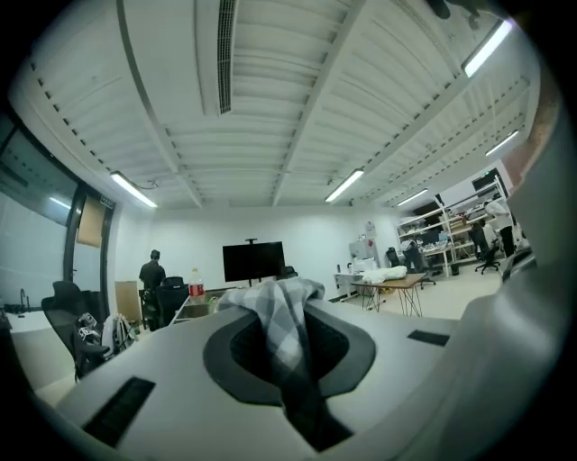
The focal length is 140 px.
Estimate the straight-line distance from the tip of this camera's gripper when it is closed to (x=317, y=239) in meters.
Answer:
3.575

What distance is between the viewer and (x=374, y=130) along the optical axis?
164.3 cm

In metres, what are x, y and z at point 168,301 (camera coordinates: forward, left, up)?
(1.326, 1.576, -0.960)

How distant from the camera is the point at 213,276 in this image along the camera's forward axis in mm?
2701

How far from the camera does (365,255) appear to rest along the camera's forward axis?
311.6 centimetres

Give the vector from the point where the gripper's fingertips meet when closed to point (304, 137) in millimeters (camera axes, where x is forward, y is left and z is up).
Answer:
(1487, -215, 1270)

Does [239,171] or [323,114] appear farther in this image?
[239,171]

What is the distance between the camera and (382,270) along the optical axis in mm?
1851

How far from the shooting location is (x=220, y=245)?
9.631ft

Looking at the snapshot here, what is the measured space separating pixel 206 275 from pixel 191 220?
1370 mm

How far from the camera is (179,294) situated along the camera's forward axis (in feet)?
4.791

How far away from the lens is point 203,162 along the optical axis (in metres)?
1.904

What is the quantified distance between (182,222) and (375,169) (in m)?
4.484

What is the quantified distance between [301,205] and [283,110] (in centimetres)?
257.6

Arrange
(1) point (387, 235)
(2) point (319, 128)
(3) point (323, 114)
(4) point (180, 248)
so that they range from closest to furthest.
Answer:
(3) point (323, 114) → (2) point (319, 128) → (4) point (180, 248) → (1) point (387, 235)

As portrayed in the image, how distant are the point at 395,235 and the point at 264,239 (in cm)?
474.5

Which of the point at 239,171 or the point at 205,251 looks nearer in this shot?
the point at 239,171

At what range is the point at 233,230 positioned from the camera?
10.257 ft

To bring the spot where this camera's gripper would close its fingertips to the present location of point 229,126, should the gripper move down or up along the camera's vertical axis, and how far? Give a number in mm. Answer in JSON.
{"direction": "up", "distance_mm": 1364}

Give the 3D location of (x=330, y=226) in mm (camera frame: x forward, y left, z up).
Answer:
(3786, -1228, 70)

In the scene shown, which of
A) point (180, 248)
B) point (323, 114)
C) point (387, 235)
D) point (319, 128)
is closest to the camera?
point (323, 114)

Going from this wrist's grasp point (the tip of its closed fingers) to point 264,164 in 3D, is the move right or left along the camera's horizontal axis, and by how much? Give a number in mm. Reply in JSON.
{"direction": "left", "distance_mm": 413}

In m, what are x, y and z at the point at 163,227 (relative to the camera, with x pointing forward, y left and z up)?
(2.577, 2.939, 0.036)

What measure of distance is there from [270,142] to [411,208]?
6538mm

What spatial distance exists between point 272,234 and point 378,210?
3.942m

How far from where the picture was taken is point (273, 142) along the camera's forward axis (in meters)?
1.831

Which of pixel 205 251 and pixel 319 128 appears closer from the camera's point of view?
pixel 319 128
